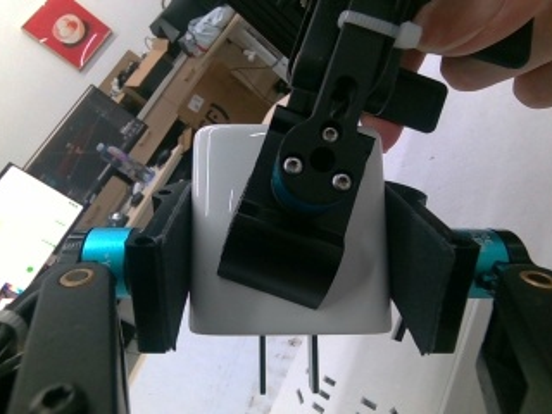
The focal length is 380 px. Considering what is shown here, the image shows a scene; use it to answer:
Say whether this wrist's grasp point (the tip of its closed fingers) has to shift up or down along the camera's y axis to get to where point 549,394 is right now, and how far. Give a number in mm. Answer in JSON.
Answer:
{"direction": "down", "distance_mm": 17}

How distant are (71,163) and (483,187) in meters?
1.789

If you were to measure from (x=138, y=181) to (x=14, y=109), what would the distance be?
63.20 inches

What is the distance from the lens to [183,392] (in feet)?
1.080

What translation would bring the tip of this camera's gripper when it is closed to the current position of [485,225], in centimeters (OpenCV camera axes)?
(10.4, 0.2, 8.3)

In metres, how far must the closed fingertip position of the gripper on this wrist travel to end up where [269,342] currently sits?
0.186

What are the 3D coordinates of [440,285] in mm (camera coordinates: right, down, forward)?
(30, 14, 70)

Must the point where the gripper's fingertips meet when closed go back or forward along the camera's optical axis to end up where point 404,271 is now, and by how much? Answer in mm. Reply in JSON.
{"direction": "back", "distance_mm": 28}

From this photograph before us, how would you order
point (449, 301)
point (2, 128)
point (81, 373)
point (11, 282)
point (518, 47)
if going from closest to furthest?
1. point (81, 373)
2. point (449, 301)
3. point (518, 47)
4. point (11, 282)
5. point (2, 128)

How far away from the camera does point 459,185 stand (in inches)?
8.86

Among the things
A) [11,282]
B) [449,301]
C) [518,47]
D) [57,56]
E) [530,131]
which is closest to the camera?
[449,301]

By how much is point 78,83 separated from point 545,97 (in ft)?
10.376

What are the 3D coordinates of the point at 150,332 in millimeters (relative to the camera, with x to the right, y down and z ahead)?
(-25, 25, 74)

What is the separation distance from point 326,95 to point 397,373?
0.119 metres

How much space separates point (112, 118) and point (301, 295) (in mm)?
1914

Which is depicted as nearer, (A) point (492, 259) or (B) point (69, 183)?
(A) point (492, 259)

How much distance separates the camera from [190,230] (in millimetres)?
92

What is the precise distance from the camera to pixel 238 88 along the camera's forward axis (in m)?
2.734

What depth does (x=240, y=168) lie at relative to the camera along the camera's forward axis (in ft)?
0.308

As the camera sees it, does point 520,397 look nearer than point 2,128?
Yes

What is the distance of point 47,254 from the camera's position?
1.517 m

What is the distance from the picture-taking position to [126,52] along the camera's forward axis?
9.643 feet

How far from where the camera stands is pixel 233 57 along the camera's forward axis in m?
2.690

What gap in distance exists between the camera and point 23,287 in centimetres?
145.1

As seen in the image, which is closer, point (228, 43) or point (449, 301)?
point (449, 301)

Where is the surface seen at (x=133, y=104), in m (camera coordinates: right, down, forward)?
(-1.108, -0.797, 2.835)
